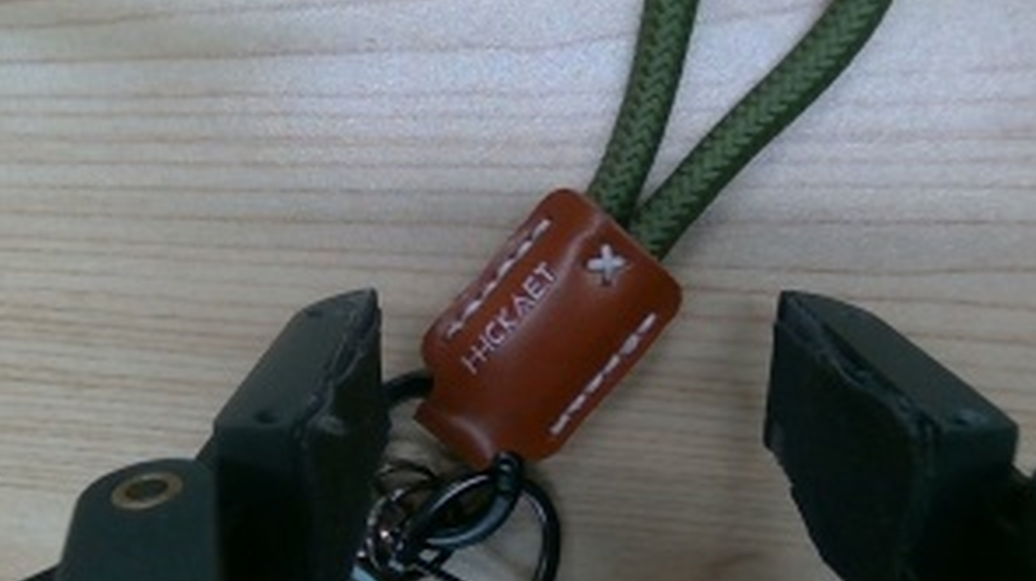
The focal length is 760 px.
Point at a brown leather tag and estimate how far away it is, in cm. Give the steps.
Position in the image: (540, 334)
Edge pixels: (446, 440), (629, 238)
Apparent span = sqrt((629 - 446)^2 + (440 - 238)^2) = 273 px
True span ≈ 3.8 cm
Distance from the camera = focal length * true span / apparent span = 760 * 3.8 / 273 = 10.6 cm
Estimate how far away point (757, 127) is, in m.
0.103
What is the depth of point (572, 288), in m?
0.102
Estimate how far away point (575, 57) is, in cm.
11.1
